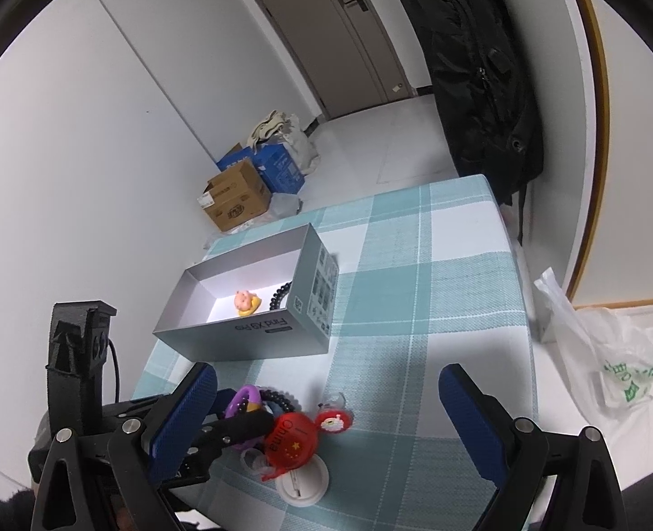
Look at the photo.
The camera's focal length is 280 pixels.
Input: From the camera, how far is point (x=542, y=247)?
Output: 447mm
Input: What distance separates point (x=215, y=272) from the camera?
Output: 310mm
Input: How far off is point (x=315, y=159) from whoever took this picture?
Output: 1683mm
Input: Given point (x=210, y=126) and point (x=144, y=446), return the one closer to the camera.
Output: point (x=144, y=446)
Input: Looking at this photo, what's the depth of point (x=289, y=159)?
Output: 1417mm
